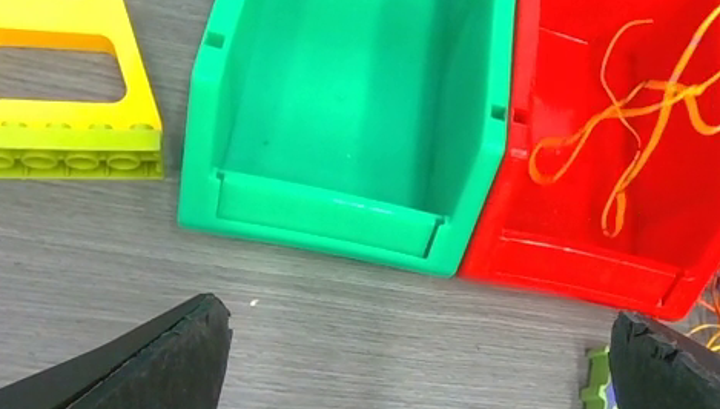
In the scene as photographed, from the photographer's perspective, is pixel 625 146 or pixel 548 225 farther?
pixel 625 146

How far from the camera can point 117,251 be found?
299 millimetres

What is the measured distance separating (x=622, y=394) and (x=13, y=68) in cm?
29.6

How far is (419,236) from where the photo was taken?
0.939ft

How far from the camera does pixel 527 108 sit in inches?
10.74

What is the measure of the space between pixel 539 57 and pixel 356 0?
10.9 centimetres

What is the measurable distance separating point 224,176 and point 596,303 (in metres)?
0.181

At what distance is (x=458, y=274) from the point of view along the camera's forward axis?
0.298 m

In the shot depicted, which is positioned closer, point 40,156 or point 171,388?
point 171,388

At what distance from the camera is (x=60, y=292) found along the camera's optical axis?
11.34 inches

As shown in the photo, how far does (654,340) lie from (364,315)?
0.665 feet

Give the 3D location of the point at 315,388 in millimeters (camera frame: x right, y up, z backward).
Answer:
(-19, -82, -294)

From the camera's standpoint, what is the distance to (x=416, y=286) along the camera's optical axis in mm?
319

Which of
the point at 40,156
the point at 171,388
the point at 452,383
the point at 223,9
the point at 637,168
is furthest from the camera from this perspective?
the point at 637,168

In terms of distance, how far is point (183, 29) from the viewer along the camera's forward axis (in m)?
0.342

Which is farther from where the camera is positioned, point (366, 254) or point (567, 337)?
point (567, 337)

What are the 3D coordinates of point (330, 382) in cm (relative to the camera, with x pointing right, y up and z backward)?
(-1.2, -8.0, -29.6)

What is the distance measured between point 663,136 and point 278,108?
8.02 inches

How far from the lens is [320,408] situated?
0.291 meters

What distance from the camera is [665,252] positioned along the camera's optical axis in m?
0.321

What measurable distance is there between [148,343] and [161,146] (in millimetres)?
184

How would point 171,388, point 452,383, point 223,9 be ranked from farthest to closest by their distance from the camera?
point 452,383 > point 223,9 > point 171,388

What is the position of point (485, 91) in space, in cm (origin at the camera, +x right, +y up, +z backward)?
(5.3, 4.6, -27.3)
